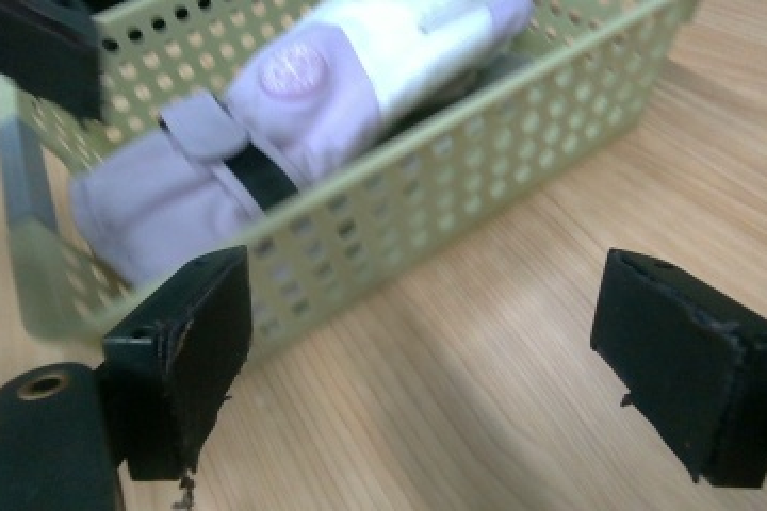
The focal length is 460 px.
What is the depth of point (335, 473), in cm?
17.7
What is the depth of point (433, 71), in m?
0.200
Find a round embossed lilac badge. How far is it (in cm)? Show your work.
Location: (292, 69)
Opposite edges: (260, 70), (324, 70)
Size in pixels = 324 - 260 = 64 px
True size ≈ 2.9 cm
Depth = focal length * true size / size in pixels = 460 * 2.9 / 64 = 20.8 cm
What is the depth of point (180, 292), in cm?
7.5
